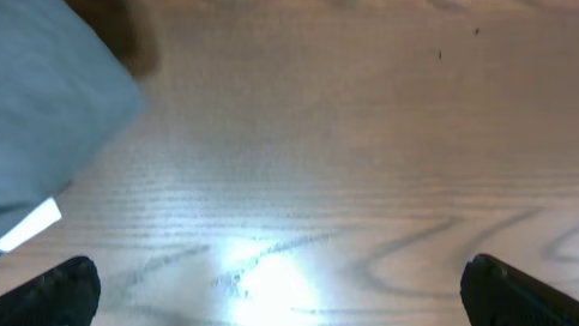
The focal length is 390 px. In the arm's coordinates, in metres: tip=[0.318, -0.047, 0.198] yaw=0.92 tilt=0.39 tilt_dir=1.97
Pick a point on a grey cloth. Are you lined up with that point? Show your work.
Grey cloth: at (17, 91)
Going straight down, the gripper lands at: (225, 150)
Offset right in the image ~ -0.099 m
Offset up in the image ~ 0.044 m
Image right, in the arm's axes = (cos(yaw), sin(yaw)) = (cos(0.92), sin(0.92)) = (0.606, 0.796)
Image up, in the arm's axes = (-sin(yaw), cos(yaw)) = (-0.796, 0.606)
Move = offset right * image right + offset up * image up = -0.099 * (0.606, 0.796) + 0.044 * (-0.796, 0.606) = (-0.095, -0.052) m
Target = tip + move = (0.318, -0.047) + (-0.095, -0.052) = (0.223, -0.099) m
Length of the move = sqrt((-0.095)**2 + (-0.052)**2) = 0.108 m
Lined up (within 0.02 m)? 0.108 >= 0.02, so no
